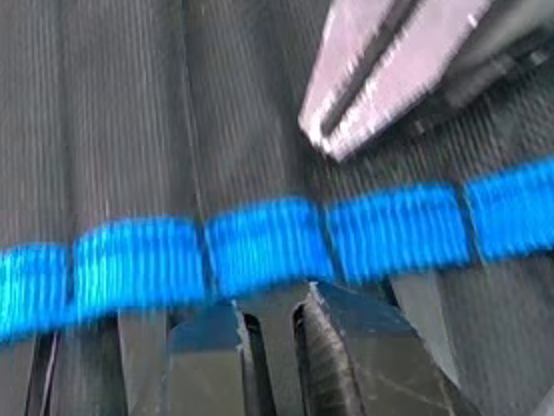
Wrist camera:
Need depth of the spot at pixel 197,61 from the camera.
12.6 centimetres
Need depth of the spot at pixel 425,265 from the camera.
10.6 centimetres
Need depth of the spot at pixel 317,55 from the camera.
12.5 centimetres
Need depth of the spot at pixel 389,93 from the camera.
11.2 centimetres
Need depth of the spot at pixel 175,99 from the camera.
12.1 centimetres
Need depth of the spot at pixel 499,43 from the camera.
10.5 centimetres
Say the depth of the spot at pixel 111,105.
12.0 centimetres
